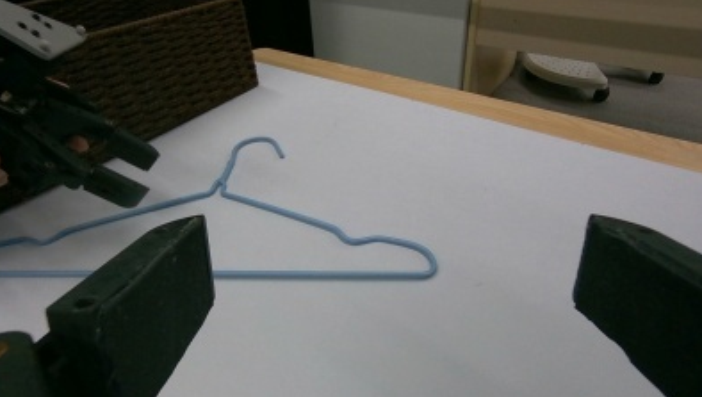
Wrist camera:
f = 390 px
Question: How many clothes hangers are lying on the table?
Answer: There is one clothes hanger on the table.

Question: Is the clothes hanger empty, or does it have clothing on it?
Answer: Empty

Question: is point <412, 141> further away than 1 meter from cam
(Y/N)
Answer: N

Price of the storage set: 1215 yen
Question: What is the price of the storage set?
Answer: 1215 yen

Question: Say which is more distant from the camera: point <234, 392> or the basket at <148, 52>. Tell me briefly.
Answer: The farther one is the basket at <148, 52>.

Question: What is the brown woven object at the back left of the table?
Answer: It is a wicker-style basket.

